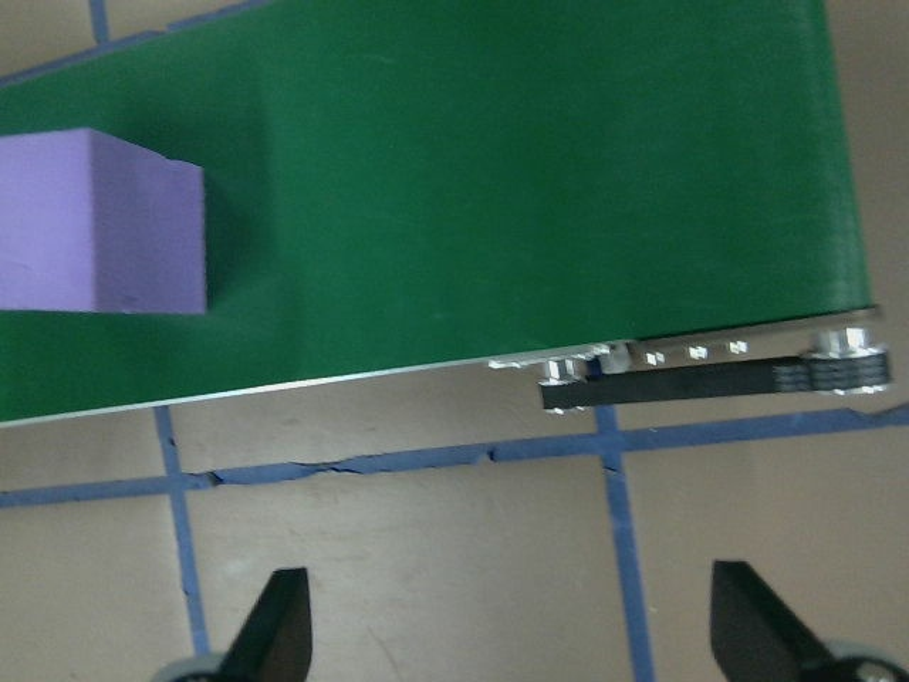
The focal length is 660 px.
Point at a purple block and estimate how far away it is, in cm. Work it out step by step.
Position in the image: (134, 240)
Opposite edges: (102, 134), (102, 311)
Size in pixels = 311 − 134 = 177 px
Real size ≈ 6.6 cm
Depth = focal length × real size / size in pixels = 660 × 6.6 / 177 = 24.6 cm
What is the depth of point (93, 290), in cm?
24.0
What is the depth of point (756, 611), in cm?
12.2
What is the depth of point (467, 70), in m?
0.25
